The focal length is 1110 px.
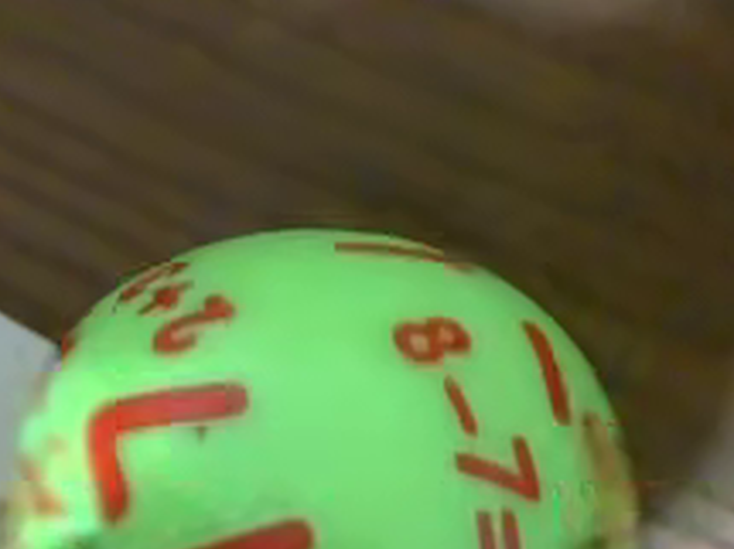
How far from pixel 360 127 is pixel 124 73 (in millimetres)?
30

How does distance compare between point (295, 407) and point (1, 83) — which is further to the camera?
point (1, 83)

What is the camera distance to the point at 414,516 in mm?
83

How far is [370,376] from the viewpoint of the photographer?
87mm

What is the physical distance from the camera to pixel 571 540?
3.56 inches

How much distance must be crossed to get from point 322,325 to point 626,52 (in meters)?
0.049

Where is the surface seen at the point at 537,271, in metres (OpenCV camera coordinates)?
(0.019, -0.001, 0.126)

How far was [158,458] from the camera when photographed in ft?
0.274

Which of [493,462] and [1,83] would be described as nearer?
[493,462]

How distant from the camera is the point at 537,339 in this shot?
10.0 cm

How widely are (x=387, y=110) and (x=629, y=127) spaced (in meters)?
0.027

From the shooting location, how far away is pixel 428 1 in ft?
0.395

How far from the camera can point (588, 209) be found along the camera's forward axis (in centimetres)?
12.3

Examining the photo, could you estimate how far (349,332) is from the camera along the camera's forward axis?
0.090m

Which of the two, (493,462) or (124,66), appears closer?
(493,462)

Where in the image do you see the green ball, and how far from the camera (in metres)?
[332, 530], 0.081 metres

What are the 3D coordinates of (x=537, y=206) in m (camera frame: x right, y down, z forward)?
(0.019, -0.008, 0.124)
